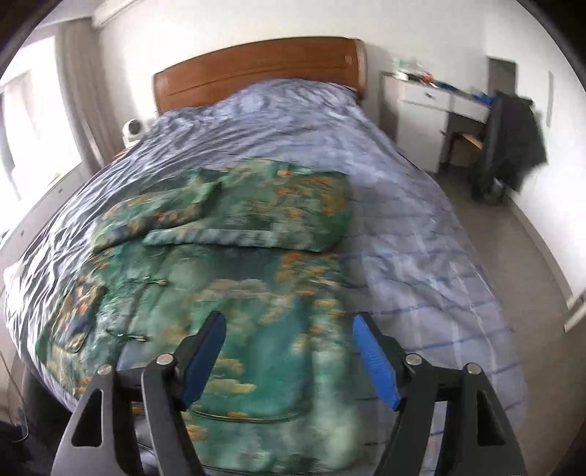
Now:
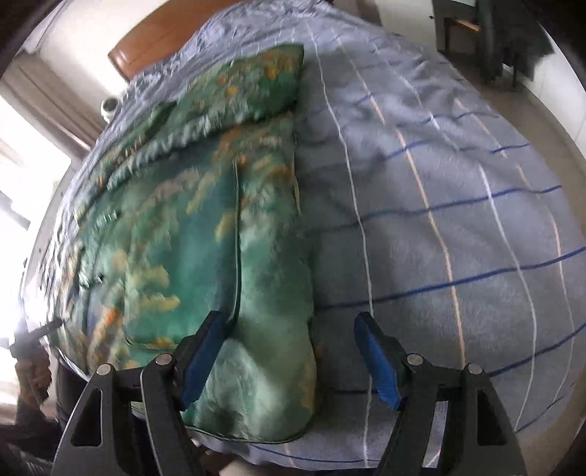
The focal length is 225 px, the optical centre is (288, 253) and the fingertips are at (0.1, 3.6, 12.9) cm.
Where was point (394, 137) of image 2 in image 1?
[408, 296]
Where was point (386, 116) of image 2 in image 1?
[404, 275]
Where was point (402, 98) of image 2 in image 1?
[416, 261]
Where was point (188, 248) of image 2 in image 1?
[264, 350]
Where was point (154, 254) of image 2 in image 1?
[226, 346]
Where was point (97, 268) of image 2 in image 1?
[136, 325]
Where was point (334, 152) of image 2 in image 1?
[369, 300]
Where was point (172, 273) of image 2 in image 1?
[247, 365]
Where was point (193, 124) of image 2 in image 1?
[257, 233]
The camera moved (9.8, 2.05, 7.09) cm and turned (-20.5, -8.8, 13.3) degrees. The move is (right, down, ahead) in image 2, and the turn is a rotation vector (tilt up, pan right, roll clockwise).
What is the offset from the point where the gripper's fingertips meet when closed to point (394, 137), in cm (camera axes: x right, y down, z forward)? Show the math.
Same point in image 1: (408, 296)
Lens distortion: too large to triangulate
Depth: about 14.2 cm
Right of the camera: about 8.1 cm
Down from the camera: about -8.9 cm
Offset = (right, down, depth) - fingertips = (8.1, -8.9, 14.2) - (0.1, 3.6, 12.9) = (8.0, -12.5, 1.3) cm
Between the fingers? no
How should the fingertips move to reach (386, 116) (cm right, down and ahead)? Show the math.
Same point in image 1: (404, 275)
Lens distortion: noticeable, but triangulation still works here
Corrected for the turn = (404, 275) rotated by (20.5, 8.8, -13.3) degrees = (452, 155)
Parallax in x = 452 - 386 = 66 px
Pixels from centre = 452 - 288 = 164 px
Depth = (focal length * move right - pixels from centre * move ahead) / parallax = (225 * 9.8 - 164 * 7.09) / 66 = (2205 - 1162.76) / 66 = 1042.24 / 66 = 15.8 cm
Right of the camera: about 8.7 cm
Down from the camera: about -12.2 cm
Offset = (right, down, depth) - fingertips = (8.7, -12.2, 15.8) - (0.1, 3.6, 12.9) = (8.6, -15.8, 2.9) cm
Between the fingers? no
